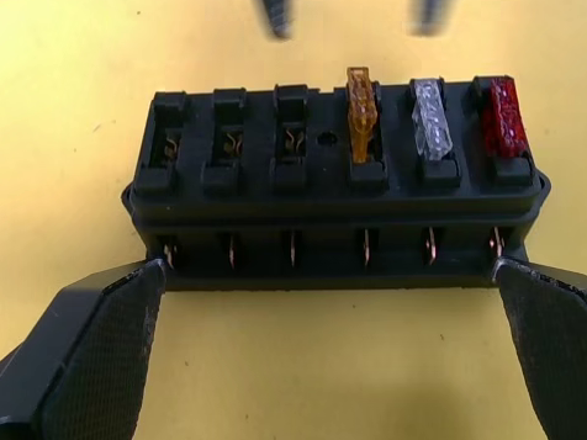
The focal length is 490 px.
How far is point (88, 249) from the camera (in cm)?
13.7
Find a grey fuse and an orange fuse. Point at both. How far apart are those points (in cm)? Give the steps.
Grey fuse: at (429, 122), depth: about 10.5 cm
Orange fuse: at (361, 114), depth: about 10.4 cm
Difference in the image plane: about 1.5 cm
Depth difference = 10.5 - 10.4 = 0.1 cm
Distance = sqrt(difference in the image plane^2 + depth difference^2) = sqrt(1.5^2 + 0.1^2) = 1.5 cm
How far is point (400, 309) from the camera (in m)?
0.12
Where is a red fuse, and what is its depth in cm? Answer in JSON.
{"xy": [502, 116], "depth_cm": 10.3}
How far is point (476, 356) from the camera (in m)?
0.11
